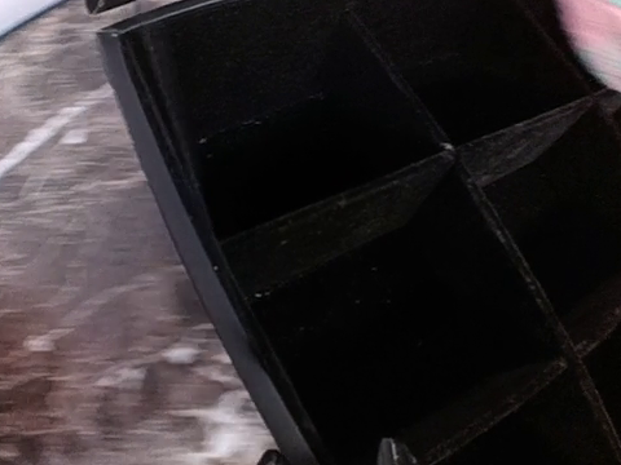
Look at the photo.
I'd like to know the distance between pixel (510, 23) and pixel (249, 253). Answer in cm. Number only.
16.1

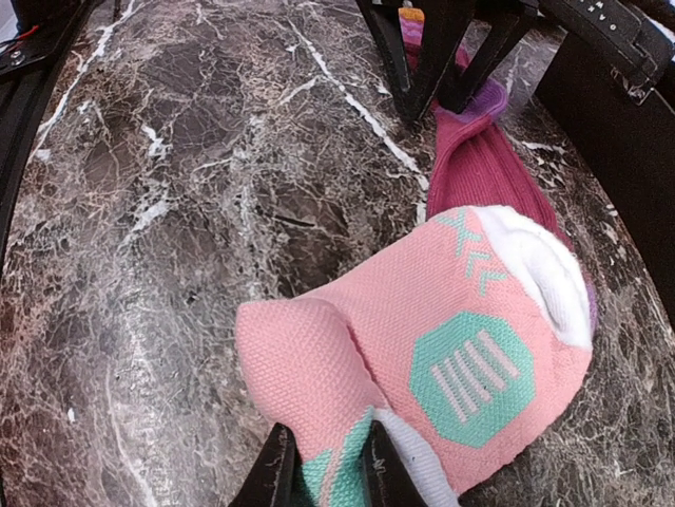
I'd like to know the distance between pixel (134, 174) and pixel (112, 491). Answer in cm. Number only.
13.8

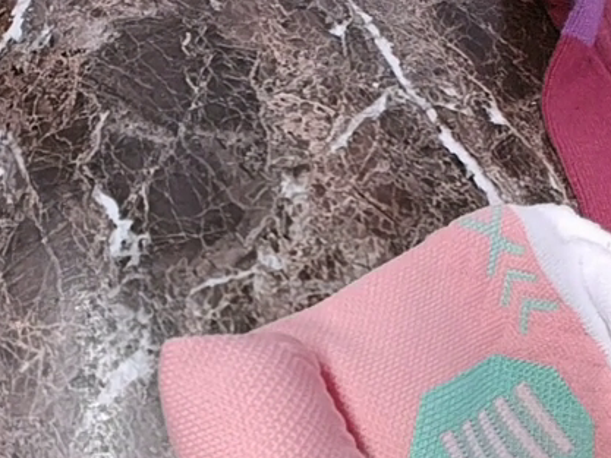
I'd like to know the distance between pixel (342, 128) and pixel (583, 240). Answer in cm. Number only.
8.6

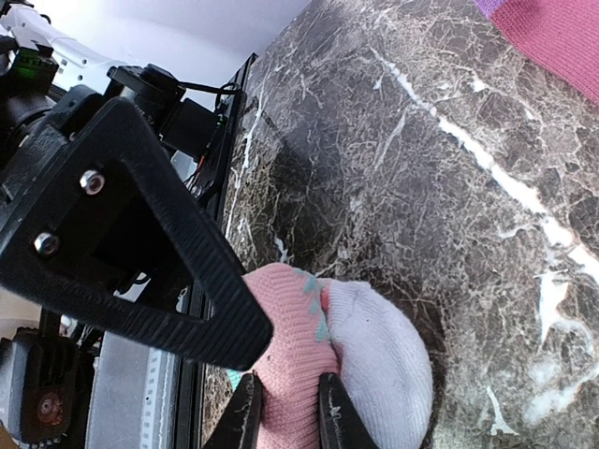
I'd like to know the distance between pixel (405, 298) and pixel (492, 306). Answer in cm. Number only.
3.4

